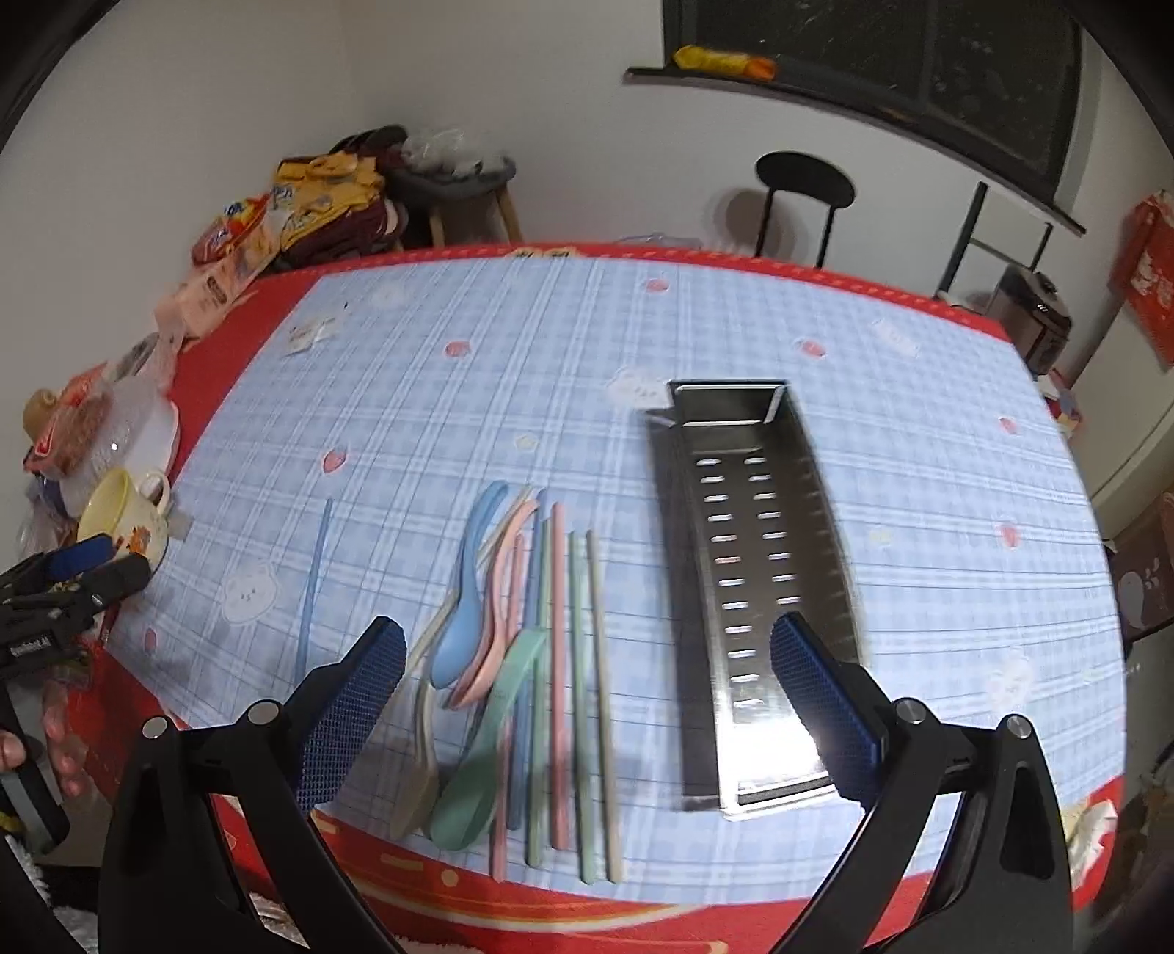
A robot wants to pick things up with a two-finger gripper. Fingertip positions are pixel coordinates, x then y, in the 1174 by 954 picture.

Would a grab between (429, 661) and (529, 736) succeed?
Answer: Yes

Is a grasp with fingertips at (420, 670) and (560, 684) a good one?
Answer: Yes

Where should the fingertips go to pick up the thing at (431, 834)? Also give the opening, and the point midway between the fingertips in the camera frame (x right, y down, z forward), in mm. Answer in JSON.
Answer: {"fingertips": [[420, 659], [557, 698]], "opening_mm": 89, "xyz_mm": [-59, 113, 246]}

